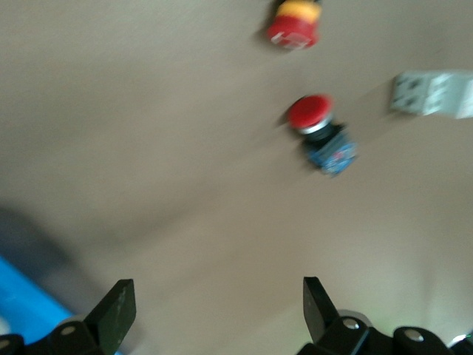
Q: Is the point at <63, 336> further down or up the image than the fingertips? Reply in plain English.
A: The point at <63, 336> is further down in the image.
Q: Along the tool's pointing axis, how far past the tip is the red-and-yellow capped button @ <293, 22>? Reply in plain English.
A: Depth-wise, along the approach, the red-and-yellow capped button @ <293, 22> lies in front of the fingers by 6.3 cm.
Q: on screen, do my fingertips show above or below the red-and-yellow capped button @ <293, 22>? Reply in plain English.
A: In the camera image, the fingertips are below the red-and-yellow capped button @ <293, 22>.
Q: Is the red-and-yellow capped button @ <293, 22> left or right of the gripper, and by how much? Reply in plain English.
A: Centering the tool tip on the red-and-yellow capped button @ <293, 22> calls for a sideways translation of 5.2 cm right.
